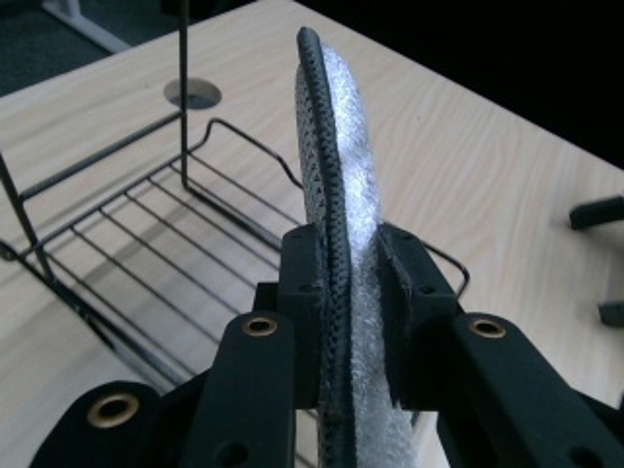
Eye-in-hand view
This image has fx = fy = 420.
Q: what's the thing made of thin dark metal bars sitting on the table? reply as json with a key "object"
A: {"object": "wire rack"}
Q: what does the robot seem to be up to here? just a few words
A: moving a fabric item near a wire rack
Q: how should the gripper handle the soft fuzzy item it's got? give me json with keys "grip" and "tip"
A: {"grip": "gentle but firm pinch on both sides", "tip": "it's soft and can bend, so keep it steady and don't let the edges snag on anything"}
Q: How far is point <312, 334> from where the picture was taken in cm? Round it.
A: about 8 centimeters
